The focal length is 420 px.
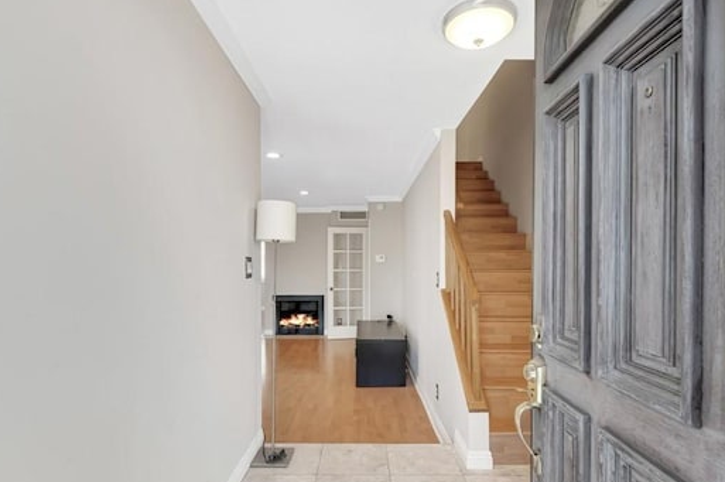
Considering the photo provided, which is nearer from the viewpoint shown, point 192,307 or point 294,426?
point 192,307

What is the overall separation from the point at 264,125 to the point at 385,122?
0.96 metres

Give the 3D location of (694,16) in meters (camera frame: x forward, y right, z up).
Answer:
(0.55, 0.43, 0.29)

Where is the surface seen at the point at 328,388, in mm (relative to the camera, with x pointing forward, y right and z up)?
(4531, -374, -1626)

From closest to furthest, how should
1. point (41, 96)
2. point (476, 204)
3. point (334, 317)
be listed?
point (41, 96) < point (476, 204) < point (334, 317)

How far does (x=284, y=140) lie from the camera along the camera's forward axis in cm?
379

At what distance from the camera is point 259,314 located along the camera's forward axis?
2835 millimetres

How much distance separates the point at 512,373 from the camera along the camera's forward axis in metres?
2.95

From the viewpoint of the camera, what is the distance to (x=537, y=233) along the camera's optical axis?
3.55 feet

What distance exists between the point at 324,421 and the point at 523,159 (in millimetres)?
3068

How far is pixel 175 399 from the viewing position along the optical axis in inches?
63.0

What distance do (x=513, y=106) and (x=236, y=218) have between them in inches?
130

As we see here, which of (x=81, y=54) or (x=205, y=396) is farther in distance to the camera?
(x=205, y=396)

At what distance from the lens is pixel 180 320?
5.41 feet

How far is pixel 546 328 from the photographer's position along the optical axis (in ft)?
3.28

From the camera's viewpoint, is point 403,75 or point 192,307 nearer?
point 192,307

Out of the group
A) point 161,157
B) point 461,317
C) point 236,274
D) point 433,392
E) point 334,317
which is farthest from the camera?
point 334,317

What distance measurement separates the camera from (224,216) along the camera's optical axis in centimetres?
218

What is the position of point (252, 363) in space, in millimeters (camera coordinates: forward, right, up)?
(2687, -718, -805)

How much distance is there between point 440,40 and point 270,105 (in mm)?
1329

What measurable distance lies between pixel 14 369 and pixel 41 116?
1.84 feet

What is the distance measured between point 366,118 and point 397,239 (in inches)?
157

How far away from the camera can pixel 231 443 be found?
224cm
